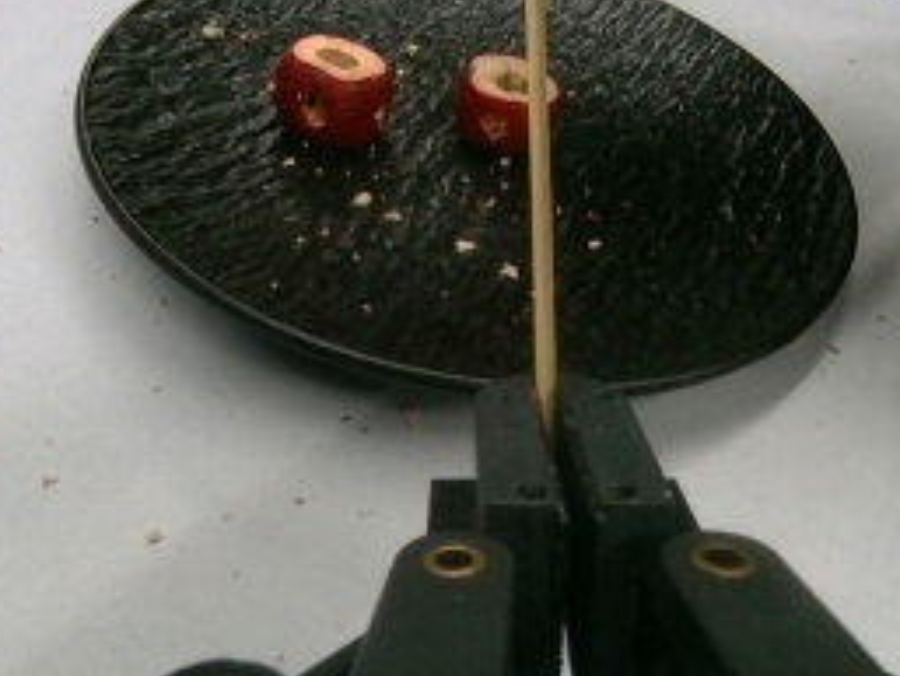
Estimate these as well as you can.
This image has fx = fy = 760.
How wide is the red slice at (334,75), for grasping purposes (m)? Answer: approx. 0.031 meters
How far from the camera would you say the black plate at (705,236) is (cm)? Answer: approx. 20.3 centimeters
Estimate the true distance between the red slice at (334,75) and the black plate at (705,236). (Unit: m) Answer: approx. 0.105 meters
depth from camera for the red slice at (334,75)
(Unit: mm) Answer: approx. 190 millimeters
